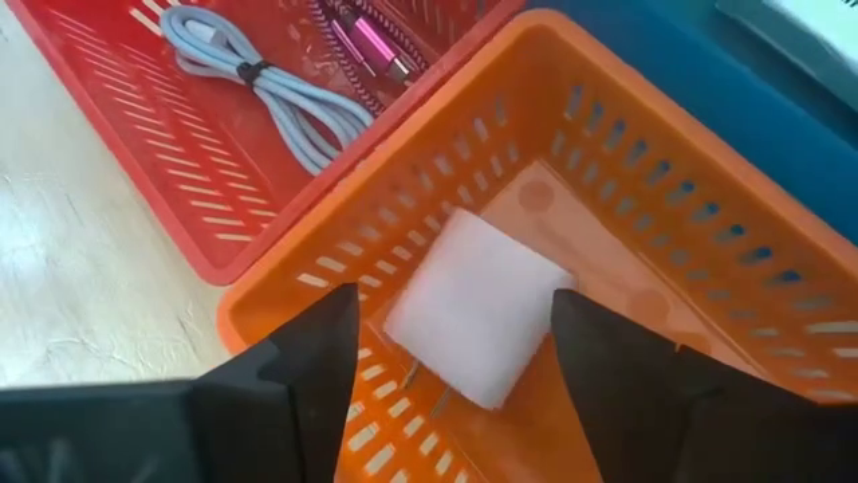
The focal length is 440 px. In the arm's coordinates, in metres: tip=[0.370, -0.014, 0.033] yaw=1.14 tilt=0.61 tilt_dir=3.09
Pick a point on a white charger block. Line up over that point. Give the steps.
White charger block: at (469, 319)
Where the gripper would land: (477, 316)
Error right in the picture ≈ -0.002 m
Error up in the picture ≈ -0.001 m
Picture right, in the arm's axes = (cos(yaw), sin(yaw)) = (cos(1.14), sin(1.14)) = (0.418, 0.909)
Picture up, in the arm's axes = (-sin(yaw), cos(yaw)) = (-0.909, 0.418)
Move = error right × picture right + error up × picture up = -0.002 × (0.418, 0.909) + (-0.001) × (-0.909, 0.418) = (0.000, -0.002) m
Target = tip + move = (0.370, -0.014) + (0.000, -0.002) = (0.370, -0.016) m
Distance to move = √(0.000² + (-0.002)²) = 0.002 m
Lined up before moving (within 0.02 m)? 0.002 < 0.02, so yes
